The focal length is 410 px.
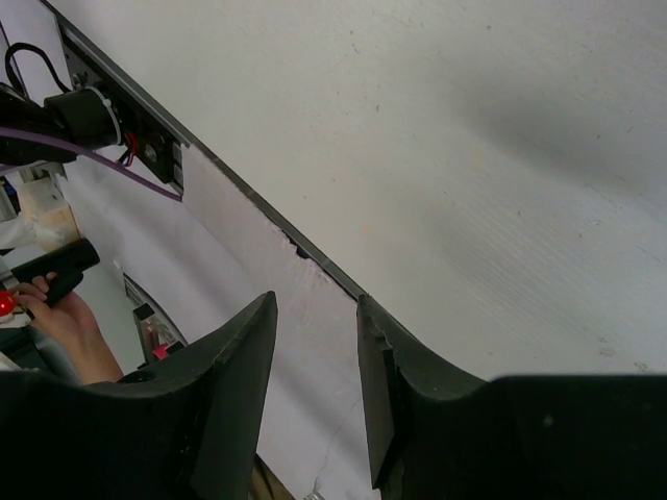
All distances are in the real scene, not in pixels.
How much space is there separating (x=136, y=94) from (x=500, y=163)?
374mm

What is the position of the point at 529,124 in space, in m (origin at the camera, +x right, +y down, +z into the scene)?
(0.087, -0.059, 0.181)

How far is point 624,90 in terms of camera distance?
153 mm

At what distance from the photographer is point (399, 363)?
0.085 meters

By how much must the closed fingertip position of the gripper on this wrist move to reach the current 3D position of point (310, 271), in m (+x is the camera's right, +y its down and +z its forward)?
(-0.014, -0.004, 0.202)

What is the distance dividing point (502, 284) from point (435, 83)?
0.379 ft

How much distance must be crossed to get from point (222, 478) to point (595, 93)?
184mm

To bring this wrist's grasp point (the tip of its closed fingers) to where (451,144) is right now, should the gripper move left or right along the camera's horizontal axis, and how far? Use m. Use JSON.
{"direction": "right", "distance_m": 0.067}

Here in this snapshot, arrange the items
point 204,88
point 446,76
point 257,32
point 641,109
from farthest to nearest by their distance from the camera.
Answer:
1. point 204,88
2. point 257,32
3. point 446,76
4. point 641,109

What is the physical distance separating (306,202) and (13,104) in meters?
0.292

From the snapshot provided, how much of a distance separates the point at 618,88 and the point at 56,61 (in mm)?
615

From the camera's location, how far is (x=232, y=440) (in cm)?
8.7

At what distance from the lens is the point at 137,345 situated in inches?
40.01

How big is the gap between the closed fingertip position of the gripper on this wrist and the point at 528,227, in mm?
122

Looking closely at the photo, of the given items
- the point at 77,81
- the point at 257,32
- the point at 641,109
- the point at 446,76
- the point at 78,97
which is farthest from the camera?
the point at 77,81

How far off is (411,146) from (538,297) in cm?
10.8

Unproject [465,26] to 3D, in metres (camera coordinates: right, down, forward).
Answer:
(0.058, -0.102, 0.179)

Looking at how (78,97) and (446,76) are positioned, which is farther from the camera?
(78,97)

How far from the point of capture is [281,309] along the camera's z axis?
0.431m

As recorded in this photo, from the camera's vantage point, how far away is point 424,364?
3.35 inches

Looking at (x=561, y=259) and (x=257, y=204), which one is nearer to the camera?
(x=561, y=259)

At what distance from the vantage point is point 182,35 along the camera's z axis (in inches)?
12.53

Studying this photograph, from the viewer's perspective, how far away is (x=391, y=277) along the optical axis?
0.291 meters

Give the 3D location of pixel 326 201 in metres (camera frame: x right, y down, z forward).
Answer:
(-0.005, -0.040, 0.298)

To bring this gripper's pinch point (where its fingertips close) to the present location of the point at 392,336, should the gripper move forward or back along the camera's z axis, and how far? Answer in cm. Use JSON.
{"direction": "back", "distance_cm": 4.8}

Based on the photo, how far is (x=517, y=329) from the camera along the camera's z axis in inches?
9.40

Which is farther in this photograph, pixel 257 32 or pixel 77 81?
pixel 77 81
